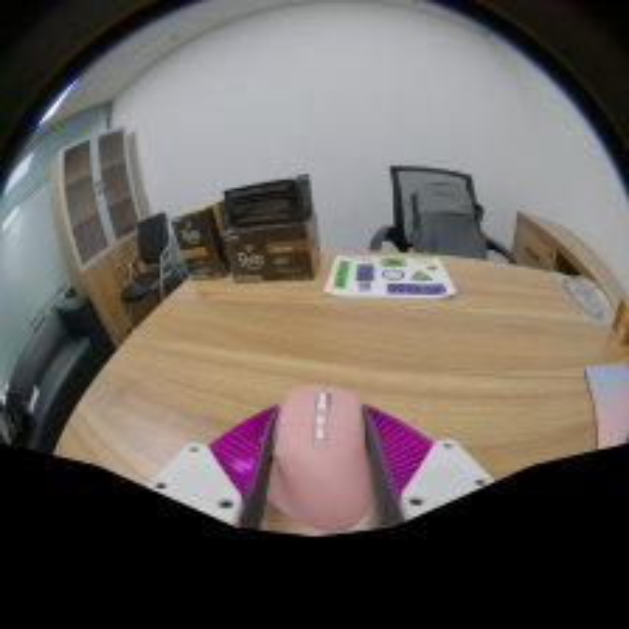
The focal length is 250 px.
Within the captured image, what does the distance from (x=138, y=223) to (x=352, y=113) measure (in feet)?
6.101

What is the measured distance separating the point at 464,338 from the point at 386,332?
0.099 metres

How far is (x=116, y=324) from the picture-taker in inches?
59.68

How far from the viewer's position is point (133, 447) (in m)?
0.173

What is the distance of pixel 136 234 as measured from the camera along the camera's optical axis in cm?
167.9

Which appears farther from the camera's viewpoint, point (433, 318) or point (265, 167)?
point (265, 167)

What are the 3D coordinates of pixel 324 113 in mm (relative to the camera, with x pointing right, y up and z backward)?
(57, 1230, -1128)

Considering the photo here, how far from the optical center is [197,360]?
0.915 feet

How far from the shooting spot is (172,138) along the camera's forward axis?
1.339 metres

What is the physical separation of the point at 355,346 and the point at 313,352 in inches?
1.86

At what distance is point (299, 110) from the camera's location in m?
1.140

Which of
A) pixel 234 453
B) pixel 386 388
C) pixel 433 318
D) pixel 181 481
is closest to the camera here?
pixel 181 481

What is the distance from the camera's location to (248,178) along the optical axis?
149.1 cm

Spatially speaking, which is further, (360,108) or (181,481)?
(360,108)

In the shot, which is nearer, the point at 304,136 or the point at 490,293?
the point at 490,293

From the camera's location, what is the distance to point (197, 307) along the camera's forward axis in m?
0.385

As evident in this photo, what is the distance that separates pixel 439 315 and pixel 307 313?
0.580ft

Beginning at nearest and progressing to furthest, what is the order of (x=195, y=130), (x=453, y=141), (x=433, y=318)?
1. (x=433, y=318)
2. (x=453, y=141)
3. (x=195, y=130)

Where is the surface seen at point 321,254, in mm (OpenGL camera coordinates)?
(13, 121, -489)

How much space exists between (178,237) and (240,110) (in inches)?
58.28

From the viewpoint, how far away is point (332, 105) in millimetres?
1081

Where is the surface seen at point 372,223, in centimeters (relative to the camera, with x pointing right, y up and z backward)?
(37.2, 59.2, -150.2)

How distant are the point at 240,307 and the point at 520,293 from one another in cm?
47.1
